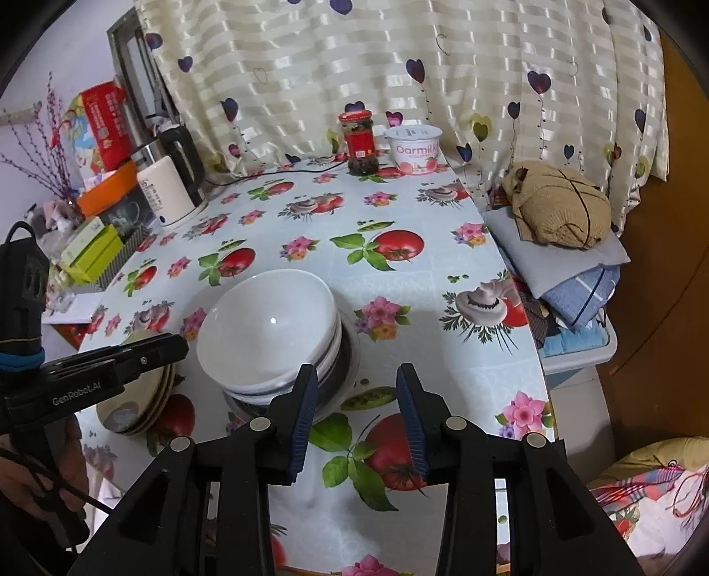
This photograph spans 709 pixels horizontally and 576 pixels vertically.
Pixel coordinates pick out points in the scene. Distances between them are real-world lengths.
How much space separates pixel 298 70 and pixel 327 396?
65.9cm

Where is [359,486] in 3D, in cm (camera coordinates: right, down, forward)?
(0.4, 14.3, 17.6)

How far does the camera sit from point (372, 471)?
0.18 metres

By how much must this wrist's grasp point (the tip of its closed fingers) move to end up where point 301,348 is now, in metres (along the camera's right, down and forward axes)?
(-0.041, 0.000, 0.074)

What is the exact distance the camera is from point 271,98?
48.0cm

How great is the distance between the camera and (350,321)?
0.916 feet

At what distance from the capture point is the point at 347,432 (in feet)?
0.68

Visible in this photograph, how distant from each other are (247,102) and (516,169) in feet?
2.17

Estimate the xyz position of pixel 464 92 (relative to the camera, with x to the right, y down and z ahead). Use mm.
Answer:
(245, -462, 434)

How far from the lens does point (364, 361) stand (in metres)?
0.25

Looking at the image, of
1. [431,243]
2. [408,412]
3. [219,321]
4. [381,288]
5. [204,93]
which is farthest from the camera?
[204,93]

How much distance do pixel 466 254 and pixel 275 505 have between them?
0.34 m

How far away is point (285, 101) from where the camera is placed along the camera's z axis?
504mm

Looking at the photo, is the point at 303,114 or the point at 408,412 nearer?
the point at 408,412

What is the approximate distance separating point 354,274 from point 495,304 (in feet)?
0.55

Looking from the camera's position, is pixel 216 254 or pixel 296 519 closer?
pixel 296 519

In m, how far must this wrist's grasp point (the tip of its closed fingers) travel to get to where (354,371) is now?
0.08

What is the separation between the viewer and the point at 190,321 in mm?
327

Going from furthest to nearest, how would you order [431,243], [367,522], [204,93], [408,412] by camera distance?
[204,93] > [431,243] > [367,522] > [408,412]

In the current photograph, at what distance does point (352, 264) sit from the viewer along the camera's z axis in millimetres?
340

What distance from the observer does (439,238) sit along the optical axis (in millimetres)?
349

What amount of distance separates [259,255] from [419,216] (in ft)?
0.82

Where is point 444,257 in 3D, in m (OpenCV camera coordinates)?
(0.112, -0.054, 0.322)

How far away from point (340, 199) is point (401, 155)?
15.4 centimetres

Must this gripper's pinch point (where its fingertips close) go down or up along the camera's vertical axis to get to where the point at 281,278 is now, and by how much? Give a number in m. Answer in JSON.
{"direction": "up", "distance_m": 0.056}

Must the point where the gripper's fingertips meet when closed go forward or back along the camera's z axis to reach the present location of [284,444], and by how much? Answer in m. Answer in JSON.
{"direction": "back", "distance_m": 0.058}

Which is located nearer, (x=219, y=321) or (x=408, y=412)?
(x=408, y=412)
